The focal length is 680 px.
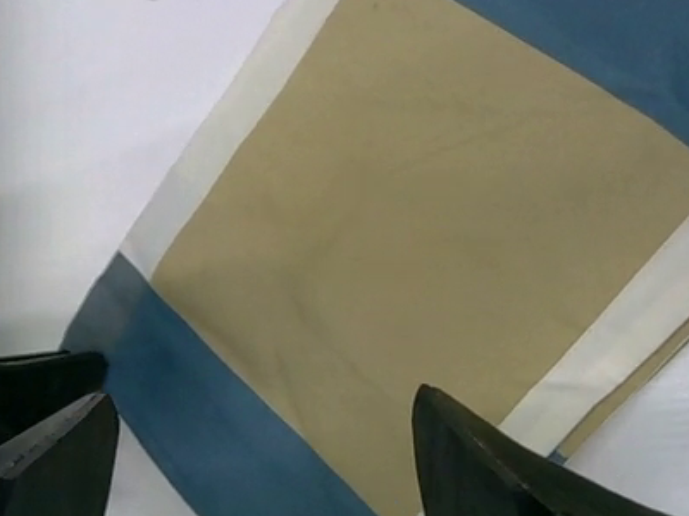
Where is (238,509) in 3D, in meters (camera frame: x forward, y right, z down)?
(0.324, -0.052, 0.124)

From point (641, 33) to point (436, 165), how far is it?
93 millimetres

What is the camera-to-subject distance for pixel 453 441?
0.116 metres

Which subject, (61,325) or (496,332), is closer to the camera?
(496,332)

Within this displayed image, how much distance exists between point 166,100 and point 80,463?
29.1 cm

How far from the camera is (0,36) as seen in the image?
431 millimetres

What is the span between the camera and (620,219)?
0.277 metres

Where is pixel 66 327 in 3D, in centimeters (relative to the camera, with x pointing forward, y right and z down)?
(38.0, -16.1, 4.0)

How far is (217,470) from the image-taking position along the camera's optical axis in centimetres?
33.1

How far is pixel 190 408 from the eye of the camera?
13.46 inches

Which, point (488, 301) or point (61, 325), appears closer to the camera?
point (488, 301)

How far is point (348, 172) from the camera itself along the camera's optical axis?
330 mm

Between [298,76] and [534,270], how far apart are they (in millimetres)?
151

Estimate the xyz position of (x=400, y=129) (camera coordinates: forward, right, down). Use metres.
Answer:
(0.323, 0.025, -0.059)

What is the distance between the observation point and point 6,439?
26.9 centimetres

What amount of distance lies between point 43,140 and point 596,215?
1.029 feet

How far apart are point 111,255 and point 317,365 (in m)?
0.141

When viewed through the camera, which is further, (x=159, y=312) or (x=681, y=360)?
(x=159, y=312)

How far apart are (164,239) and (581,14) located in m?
0.224

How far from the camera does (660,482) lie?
0.865 feet

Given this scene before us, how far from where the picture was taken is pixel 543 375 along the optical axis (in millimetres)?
284
